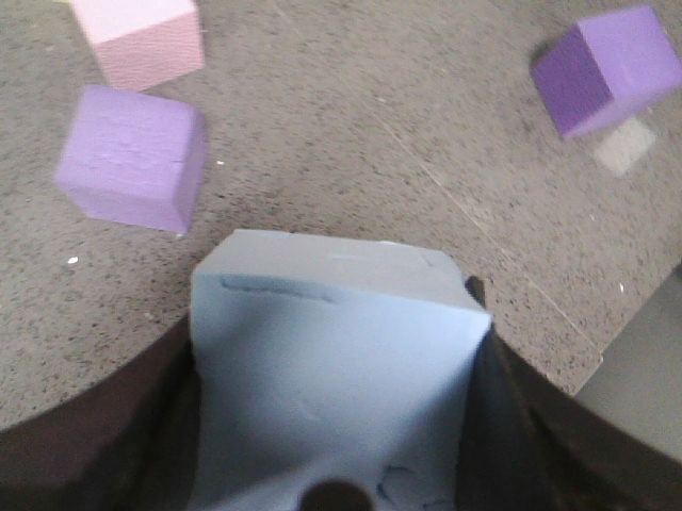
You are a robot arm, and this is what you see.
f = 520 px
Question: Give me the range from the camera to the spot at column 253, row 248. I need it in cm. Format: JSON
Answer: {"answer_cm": 11.1}

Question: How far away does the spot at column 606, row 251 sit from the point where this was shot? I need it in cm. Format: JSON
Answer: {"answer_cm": 36.7}

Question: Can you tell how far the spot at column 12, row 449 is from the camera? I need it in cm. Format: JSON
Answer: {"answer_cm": 6.4}

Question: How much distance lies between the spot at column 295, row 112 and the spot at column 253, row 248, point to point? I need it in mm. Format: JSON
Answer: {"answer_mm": 263}

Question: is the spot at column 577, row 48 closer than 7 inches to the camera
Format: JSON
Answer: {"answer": false}

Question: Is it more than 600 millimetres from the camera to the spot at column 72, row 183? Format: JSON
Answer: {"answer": false}

